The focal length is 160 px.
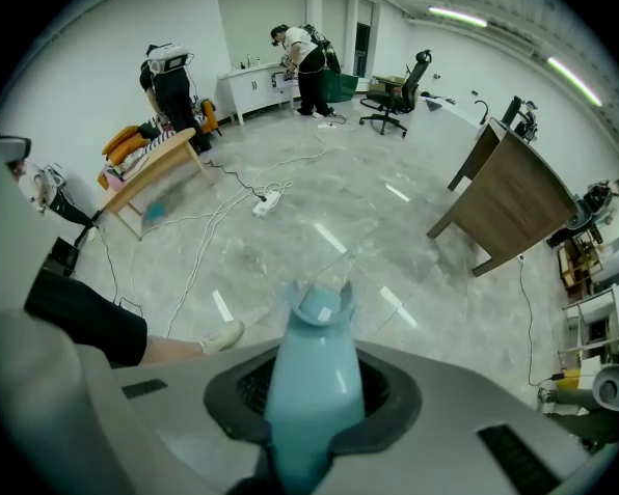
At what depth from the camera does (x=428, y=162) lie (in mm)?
1478

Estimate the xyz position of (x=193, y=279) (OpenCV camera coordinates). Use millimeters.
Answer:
(-717, 189, 840)

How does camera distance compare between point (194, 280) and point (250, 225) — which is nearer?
point (194, 280)

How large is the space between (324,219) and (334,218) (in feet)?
0.255

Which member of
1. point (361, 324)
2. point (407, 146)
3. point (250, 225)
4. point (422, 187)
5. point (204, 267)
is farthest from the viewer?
point (407, 146)

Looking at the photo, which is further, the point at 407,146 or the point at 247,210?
the point at 407,146

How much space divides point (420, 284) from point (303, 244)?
828 mm

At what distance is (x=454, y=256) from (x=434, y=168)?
46.09 inches

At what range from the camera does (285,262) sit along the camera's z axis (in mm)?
936

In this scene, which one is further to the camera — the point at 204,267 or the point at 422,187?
the point at 422,187

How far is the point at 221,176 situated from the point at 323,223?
1111 millimetres

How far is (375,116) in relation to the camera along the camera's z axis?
1.676 metres

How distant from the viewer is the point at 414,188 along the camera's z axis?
1231mm

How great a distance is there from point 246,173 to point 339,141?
3.675 ft

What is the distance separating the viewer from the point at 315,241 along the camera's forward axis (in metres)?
1.025

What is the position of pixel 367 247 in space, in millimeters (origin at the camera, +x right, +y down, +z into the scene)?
(390, -2, 1021)

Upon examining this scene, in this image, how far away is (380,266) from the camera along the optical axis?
955 millimetres

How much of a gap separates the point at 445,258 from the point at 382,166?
3.415ft

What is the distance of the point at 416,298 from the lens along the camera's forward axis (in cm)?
84.7

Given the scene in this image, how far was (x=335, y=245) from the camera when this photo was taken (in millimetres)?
1017

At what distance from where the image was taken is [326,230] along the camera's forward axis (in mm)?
1074

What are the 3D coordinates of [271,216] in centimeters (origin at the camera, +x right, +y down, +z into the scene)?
(-27.5, -22.7, 111.9)

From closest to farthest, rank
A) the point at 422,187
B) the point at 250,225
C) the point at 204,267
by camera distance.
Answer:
the point at 204,267, the point at 250,225, the point at 422,187
